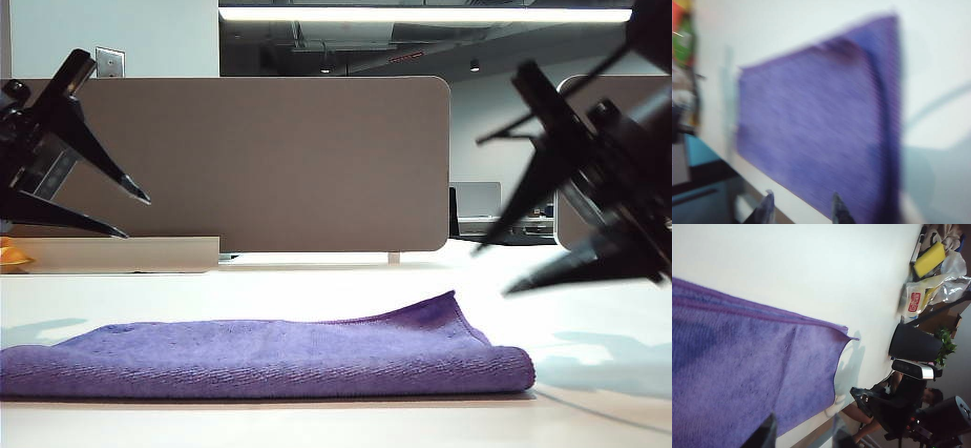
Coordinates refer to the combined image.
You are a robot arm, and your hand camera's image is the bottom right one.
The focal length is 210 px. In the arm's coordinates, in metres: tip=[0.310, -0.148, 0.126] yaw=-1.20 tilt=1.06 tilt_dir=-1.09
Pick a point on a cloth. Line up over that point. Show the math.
Cloth: at (742, 378)
Spot straight below the gripper: (687, 365)
Error right in the picture ≈ 0.041 m
Error up in the picture ≈ -0.036 m
Picture right, in the arm's axes = (cos(yaw), sin(yaw)) = (cos(-1.20), sin(-1.20)) = (0.362, -0.932)
Picture up, in the arm's axes = (-sin(yaw), cos(yaw)) = (0.932, 0.362)
Move = error right × picture right + error up × picture up = 0.041 × (0.362, -0.932) + (-0.036) × (0.932, 0.362) = (-0.019, -0.051) m
Target = tip + move = (0.310, -0.148) + (-0.019, -0.051) = (0.291, -0.199) m
Length of the move = √((-0.019)² + (-0.051)²) = 0.054 m
Lined up already (within 0.02 m)? 0.054 ≥ 0.02, so no
